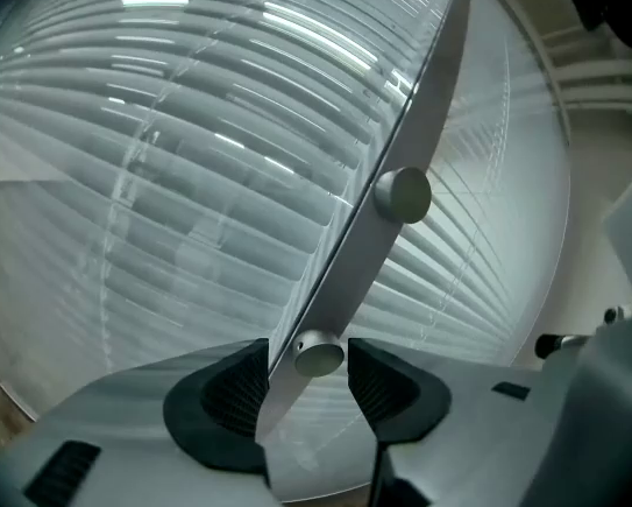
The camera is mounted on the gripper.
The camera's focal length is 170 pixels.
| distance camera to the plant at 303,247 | Not in this picture. |
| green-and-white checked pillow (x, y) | No green-and-white checked pillow in view. |
